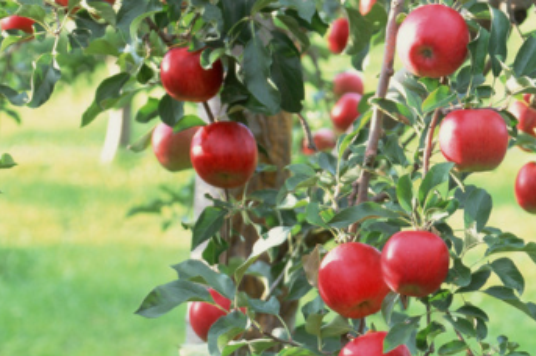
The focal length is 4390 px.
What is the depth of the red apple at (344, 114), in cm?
613.8
